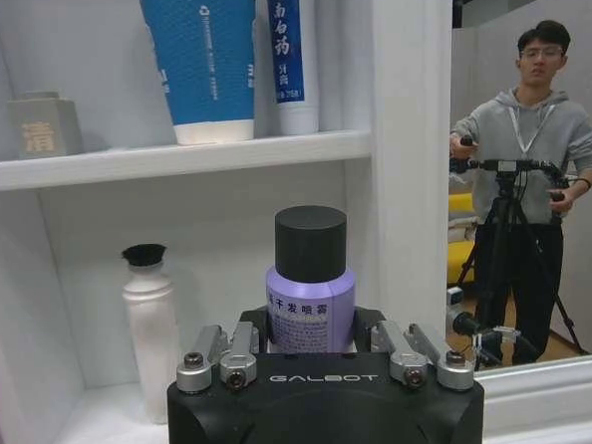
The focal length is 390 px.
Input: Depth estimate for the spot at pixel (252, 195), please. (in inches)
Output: 13.8 in
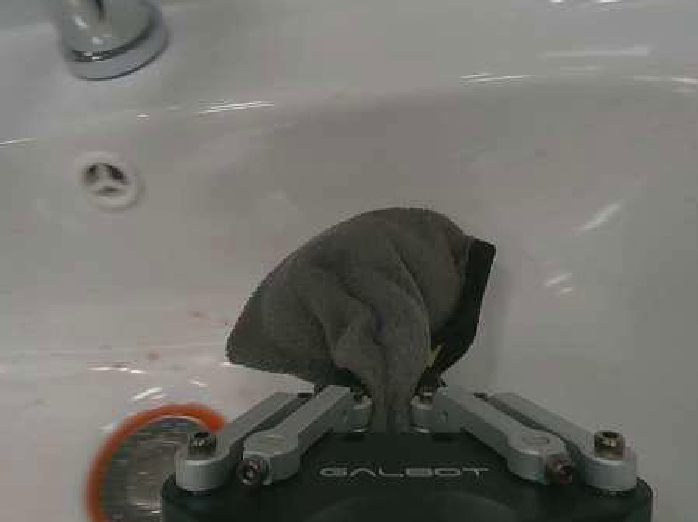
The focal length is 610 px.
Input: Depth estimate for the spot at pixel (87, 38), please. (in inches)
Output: 10.0 in
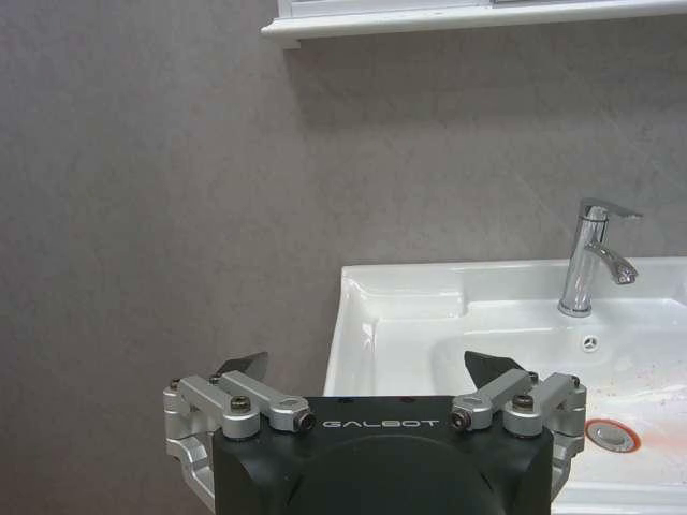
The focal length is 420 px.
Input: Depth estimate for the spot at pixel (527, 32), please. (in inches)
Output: 24.7 in
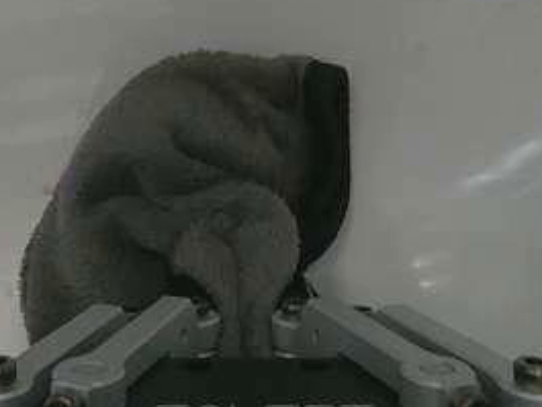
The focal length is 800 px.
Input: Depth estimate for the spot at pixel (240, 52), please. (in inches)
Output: 7.7 in
